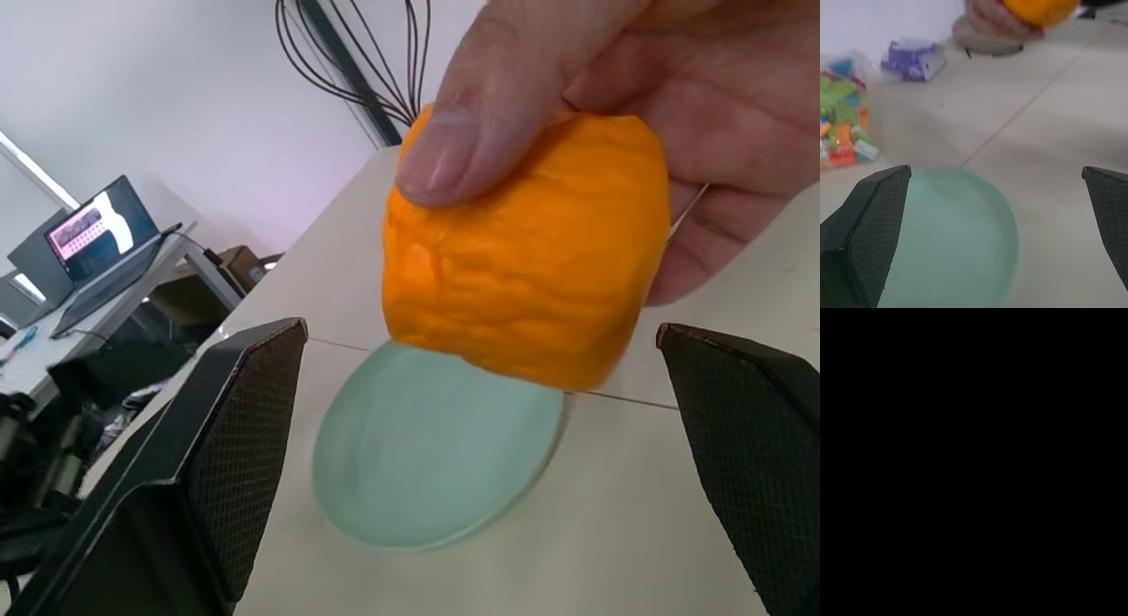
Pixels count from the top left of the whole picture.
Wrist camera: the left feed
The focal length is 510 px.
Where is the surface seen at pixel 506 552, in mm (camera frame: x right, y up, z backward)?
(54, -132, -273)

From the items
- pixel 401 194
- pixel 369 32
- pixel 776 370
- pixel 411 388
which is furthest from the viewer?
pixel 369 32

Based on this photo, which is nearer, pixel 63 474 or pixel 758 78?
pixel 758 78

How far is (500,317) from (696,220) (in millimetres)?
77

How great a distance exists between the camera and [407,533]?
0.310m

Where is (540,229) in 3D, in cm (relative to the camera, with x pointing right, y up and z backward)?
(2.6, 1.5, -9.6)

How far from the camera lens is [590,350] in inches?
4.06

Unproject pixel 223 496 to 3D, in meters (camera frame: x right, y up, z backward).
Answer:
(-0.024, -0.024, -0.065)

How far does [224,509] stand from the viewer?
65mm

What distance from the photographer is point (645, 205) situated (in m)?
0.097

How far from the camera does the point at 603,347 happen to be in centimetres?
10.4

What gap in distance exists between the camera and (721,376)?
0.267 ft

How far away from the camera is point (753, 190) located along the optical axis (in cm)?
12.3

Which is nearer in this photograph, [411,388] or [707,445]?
[707,445]

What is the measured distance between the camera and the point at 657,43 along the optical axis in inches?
4.41

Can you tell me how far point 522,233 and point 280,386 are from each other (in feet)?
0.173

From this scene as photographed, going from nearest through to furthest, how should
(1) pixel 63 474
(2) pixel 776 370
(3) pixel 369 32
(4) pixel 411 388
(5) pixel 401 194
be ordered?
(2) pixel 776 370 → (5) pixel 401 194 → (1) pixel 63 474 → (4) pixel 411 388 → (3) pixel 369 32

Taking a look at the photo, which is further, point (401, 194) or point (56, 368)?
point (56, 368)

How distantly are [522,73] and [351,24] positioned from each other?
107.7cm

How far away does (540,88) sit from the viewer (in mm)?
86

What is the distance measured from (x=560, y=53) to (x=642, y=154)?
0.093 feet

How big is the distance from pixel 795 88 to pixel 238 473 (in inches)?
4.99

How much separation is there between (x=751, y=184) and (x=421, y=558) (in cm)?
26.3
